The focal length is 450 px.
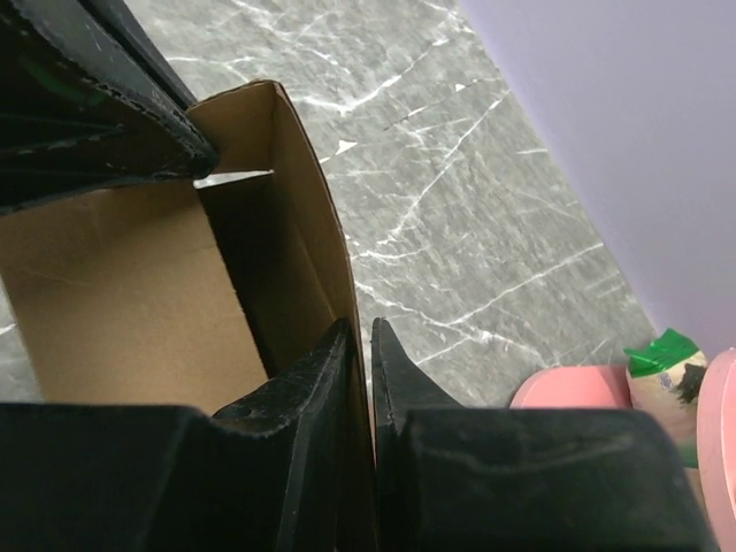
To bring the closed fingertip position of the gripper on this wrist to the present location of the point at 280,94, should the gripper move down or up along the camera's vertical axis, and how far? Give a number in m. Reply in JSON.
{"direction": "up", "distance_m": 0.067}

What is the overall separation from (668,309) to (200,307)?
662mm

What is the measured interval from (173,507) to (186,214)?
0.130 metres

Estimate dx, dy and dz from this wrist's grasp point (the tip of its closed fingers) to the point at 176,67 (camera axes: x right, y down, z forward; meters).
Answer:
(-0.154, -0.183, 0.208)

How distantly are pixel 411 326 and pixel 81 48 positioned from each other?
0.361 meters

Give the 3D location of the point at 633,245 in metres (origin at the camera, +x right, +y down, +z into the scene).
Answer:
(0.348, -0.038, 0.609)

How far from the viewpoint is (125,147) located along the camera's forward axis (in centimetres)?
11.0

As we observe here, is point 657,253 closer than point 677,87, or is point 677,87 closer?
point 677,87

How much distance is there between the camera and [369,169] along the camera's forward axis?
43.5cm

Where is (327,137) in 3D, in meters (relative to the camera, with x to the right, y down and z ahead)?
(-0.046, -0.126, 0.418)

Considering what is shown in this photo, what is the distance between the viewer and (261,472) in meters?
0.051

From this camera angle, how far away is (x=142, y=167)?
4.79 inches

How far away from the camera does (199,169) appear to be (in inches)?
5.32

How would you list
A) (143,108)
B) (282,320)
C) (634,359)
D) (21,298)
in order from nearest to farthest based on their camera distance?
(143,108) → (21,298) → (282,320) → (634,359)

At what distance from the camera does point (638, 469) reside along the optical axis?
31 millimetres

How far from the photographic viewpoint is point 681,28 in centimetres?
45.4

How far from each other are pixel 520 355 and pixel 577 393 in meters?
0.069

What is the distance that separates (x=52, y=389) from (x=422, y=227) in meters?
0.361

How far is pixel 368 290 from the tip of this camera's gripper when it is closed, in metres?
0.252

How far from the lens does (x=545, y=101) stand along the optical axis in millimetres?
587

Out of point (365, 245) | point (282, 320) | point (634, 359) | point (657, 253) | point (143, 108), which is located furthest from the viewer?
point (657, 253)

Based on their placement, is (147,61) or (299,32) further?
(299,32)

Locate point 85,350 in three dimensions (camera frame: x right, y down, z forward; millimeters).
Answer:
(-87, 23, 134)

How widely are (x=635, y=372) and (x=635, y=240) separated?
215mm

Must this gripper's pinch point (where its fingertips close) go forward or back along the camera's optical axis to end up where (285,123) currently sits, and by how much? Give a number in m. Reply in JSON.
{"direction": "back", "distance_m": 0.018}

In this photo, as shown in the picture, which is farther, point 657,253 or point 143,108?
point 657,253

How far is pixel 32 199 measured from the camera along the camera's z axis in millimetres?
107
